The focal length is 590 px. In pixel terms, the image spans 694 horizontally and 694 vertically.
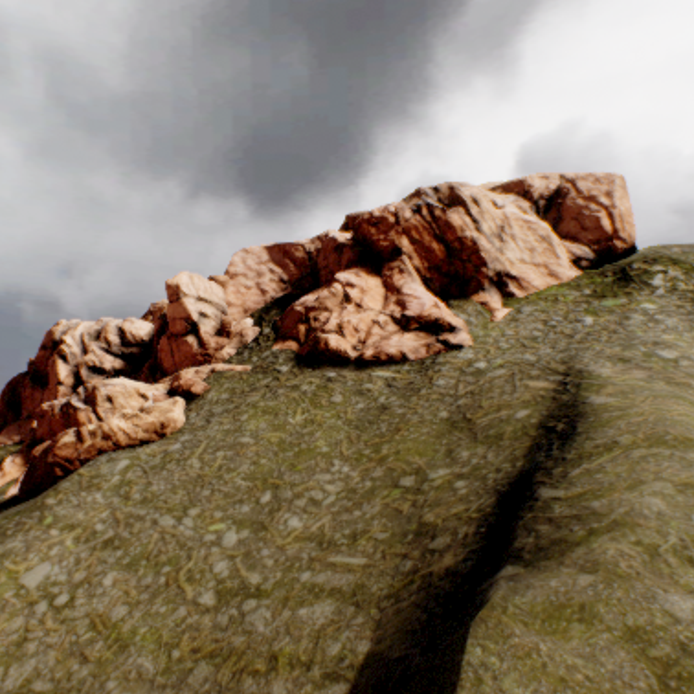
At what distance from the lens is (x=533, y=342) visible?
4065 cm

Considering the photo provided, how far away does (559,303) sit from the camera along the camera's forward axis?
4727 cm

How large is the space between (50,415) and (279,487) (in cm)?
2582

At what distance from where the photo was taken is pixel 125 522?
91.7ft

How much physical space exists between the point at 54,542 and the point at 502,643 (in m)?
23.4

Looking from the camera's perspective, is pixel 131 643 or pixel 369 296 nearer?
pixel 131 643

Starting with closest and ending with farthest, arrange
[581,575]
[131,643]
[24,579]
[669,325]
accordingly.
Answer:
[581,575] → [131,643] → [24,579] → [669,325]

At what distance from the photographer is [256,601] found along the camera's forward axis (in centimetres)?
2168

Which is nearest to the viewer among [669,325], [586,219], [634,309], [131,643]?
[131,643]

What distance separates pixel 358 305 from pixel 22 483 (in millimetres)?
27416

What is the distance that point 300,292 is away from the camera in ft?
185

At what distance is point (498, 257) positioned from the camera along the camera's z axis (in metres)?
51.5

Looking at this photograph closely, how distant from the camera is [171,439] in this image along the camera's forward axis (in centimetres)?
3614

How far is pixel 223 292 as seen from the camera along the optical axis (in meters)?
55.8

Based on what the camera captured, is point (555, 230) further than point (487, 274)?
Yes

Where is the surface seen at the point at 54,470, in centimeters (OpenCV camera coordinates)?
(-1807, 765, 3402)

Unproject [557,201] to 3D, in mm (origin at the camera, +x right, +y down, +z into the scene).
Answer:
(18925, -13168, 57377)

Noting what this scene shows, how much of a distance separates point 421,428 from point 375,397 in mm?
5946

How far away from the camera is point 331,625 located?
19.2m

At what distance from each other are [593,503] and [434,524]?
714 centimetres

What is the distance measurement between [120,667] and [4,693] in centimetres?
432

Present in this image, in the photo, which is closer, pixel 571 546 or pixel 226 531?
pixel 571 546

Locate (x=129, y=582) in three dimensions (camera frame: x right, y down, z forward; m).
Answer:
(-9.49, 10.27, 24.03)
